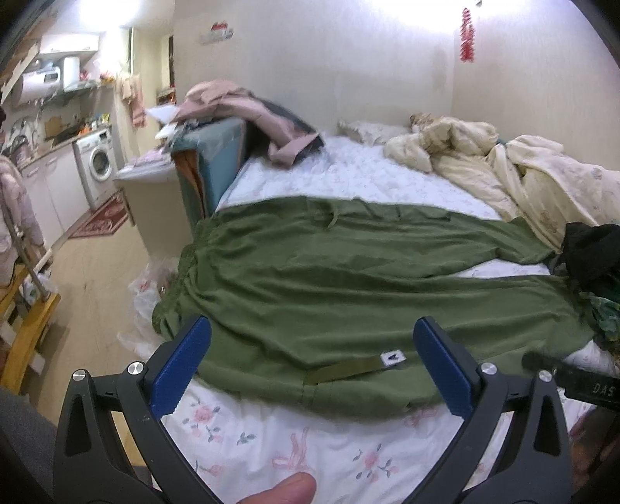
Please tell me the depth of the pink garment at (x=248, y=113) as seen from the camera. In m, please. 0.840 m
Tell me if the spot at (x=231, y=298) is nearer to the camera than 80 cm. yes
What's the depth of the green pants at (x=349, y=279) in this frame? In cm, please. 37.6 cm
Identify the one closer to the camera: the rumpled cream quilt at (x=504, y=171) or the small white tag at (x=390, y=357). the small white tag
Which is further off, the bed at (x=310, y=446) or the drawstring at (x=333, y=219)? the drawstring
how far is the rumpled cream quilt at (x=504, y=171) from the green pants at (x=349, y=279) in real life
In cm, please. 81.7 cm
